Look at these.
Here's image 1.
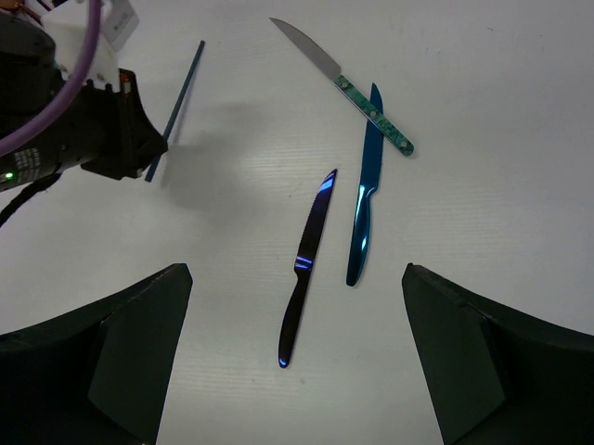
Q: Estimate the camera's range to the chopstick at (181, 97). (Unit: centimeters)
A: About 44.6 cm.
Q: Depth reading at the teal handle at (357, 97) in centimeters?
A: About 38.2 cm.
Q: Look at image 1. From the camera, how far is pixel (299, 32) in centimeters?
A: About 41.5 cm.
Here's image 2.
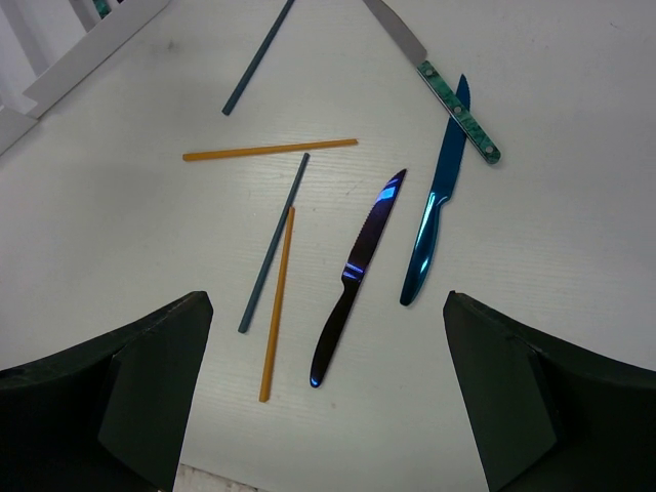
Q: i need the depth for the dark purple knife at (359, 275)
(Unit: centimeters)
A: About 36.8 cm.
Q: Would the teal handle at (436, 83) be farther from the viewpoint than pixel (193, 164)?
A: No.
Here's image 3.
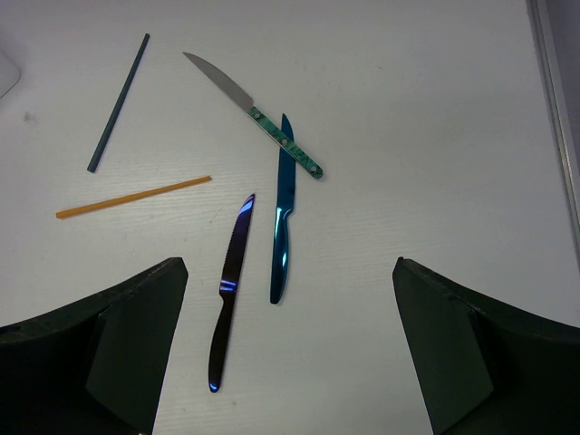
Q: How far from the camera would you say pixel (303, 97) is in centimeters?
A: About 41.6 cm.
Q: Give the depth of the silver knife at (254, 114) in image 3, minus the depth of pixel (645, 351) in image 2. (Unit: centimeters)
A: 10.4 cm.
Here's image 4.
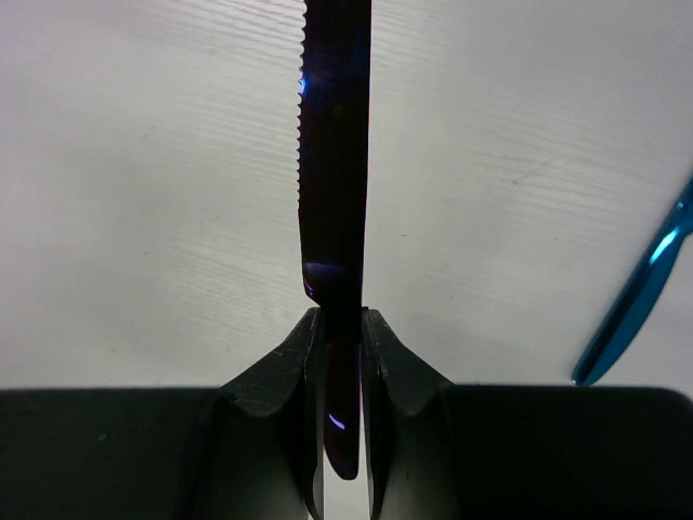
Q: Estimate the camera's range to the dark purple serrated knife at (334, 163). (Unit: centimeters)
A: About 11.9 cm.
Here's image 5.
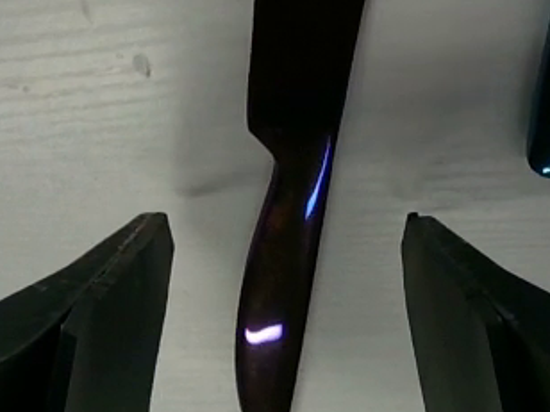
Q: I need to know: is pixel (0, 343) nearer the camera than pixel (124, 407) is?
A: Yes.
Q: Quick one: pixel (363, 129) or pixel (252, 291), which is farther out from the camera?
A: Pixel (252, 291).
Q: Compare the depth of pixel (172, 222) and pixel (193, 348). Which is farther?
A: Pixel (193, 348).
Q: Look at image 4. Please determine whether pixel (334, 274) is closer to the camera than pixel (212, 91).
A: Yes.
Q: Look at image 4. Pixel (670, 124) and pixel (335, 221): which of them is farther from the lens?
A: Pixel (670, 124).
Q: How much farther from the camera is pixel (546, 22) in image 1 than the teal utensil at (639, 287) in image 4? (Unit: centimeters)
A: 13.5 cm.
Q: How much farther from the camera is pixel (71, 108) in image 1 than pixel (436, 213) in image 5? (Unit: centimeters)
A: 13.0 cm.
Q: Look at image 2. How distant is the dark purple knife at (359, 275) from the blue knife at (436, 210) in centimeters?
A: About 8.9 cm.
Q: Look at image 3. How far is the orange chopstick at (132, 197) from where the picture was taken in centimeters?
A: About 41.3 cm.
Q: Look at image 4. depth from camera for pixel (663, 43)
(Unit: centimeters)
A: About 19.3 cm.
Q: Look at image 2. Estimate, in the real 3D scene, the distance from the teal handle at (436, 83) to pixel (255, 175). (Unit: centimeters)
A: About 19.2 cm.
